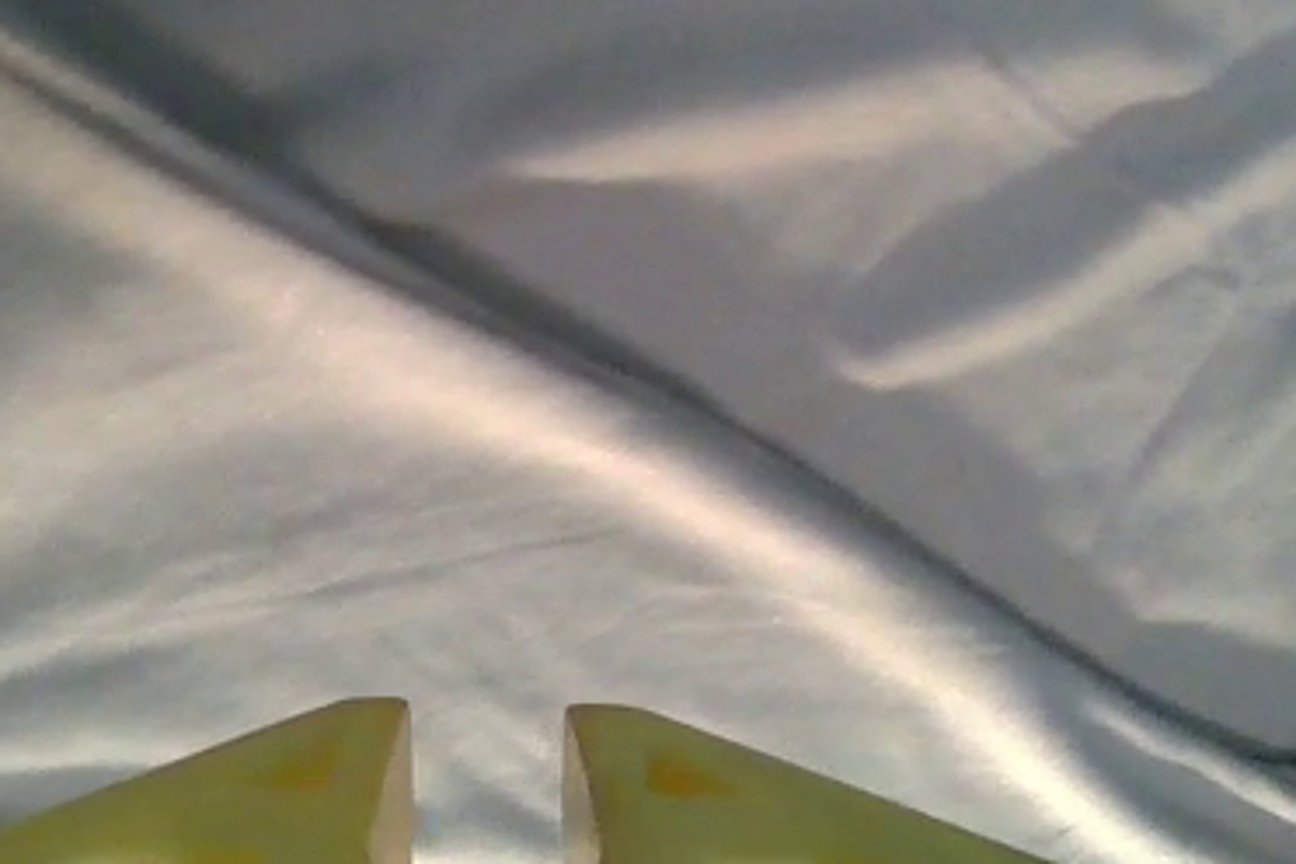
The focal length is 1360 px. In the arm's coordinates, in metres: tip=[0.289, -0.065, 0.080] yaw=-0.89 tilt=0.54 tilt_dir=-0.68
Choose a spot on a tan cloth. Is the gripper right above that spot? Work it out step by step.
Tan cloth: pixel (214, 88)
Going straight down, the gripper lands at: (165, 389)
Gap right in the picture ~ 0.008 m
Gap up in the picture ~ 0.034 m
Picture right, in the arm's axes = (cos(yaw), sin(yaw)) = (cos(-0.89), sin(-0.89)) = (0.629, -0.777)
Picture up, in the arm's axes = (-sin(yaw), cos(yaw)) = (0.777, 0.629)
Move = gap right * picture right + gap up * picture up = 0.008 * (0.629, -0.777) + 0.034 * (0.777, 0.629) = (0.031, 0.015) m
New position = tip + move = (0.289, -0.065) + (0.031, 0.015) = (0.320, -0.050) m
Distance to move = sqrt(0.031**2 + 0.015**2) = 0.034 m
Lined up (within 0.02 m)? 0.034 >= 0.02, so no
